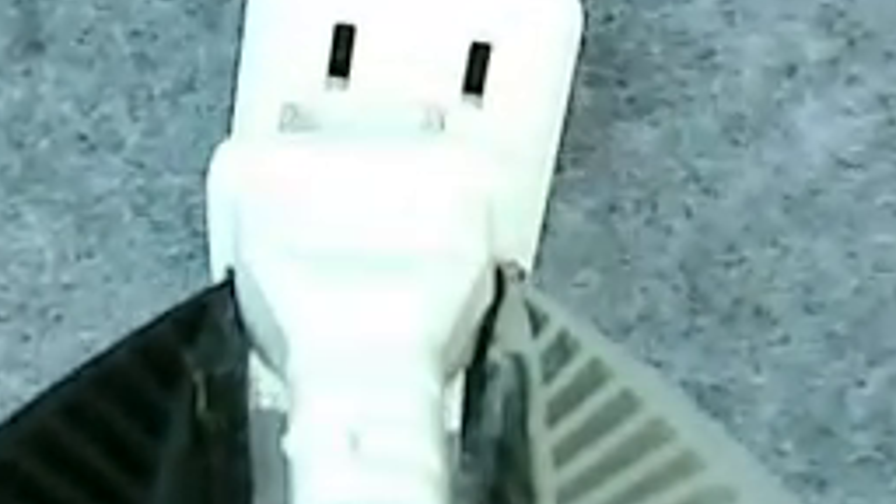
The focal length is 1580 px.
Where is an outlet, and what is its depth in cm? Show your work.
Location: (397, 19)
Endpoints: (244, 42), (567, 102)
Span in pixels = sqrt((567 - 244)^2 + (102 - 42)^2) = 329 px
Actual span: about 2.9 cm
Depth = focal length * actual span / span in pixels = 1580 * 2.9 / 329 = 13.9 cm
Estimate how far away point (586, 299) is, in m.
0.17
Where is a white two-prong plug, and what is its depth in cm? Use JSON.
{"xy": [379, 176], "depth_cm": 13.2}
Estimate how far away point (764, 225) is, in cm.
16.4
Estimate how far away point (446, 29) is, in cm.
13.9
